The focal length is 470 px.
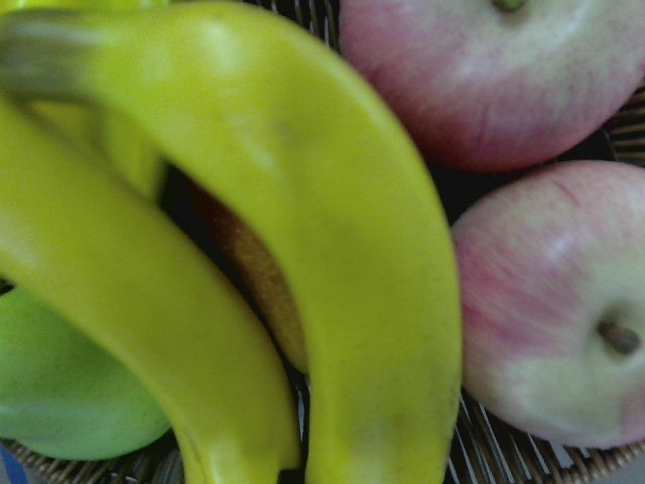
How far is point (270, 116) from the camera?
87mm

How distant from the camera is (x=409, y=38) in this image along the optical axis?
0.112 metres

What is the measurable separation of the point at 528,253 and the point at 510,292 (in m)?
0.011

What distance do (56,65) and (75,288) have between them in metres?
0.046

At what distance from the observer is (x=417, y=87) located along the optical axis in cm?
11.5

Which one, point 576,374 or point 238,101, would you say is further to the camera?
point 576,374

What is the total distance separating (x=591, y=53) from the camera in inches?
4.13

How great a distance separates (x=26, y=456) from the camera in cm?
18.6

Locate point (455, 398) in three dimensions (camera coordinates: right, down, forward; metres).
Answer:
(0.030, 0.036, 0.105)

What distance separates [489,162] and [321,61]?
59mm

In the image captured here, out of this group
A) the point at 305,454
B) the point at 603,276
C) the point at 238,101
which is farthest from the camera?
the point at 305,454

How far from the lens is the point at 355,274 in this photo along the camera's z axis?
0.304 ft

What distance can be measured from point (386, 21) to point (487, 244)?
0.203 ft

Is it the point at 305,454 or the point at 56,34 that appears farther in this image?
the point at 305,454

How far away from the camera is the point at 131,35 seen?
3.39 inches

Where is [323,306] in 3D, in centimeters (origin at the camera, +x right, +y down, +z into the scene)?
(0.0, 1.4, 9.6)

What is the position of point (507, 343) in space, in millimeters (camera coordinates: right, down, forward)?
(47, 26, 118)

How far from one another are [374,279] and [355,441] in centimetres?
3.8

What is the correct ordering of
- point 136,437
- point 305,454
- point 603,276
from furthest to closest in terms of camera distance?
1. point 136,437
2. point 305,454
3. point 603,276

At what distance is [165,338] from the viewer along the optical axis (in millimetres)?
112

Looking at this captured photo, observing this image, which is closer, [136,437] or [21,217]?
[21,217]

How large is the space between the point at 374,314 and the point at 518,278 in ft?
0.147

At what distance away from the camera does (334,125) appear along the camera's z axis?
8.9cm
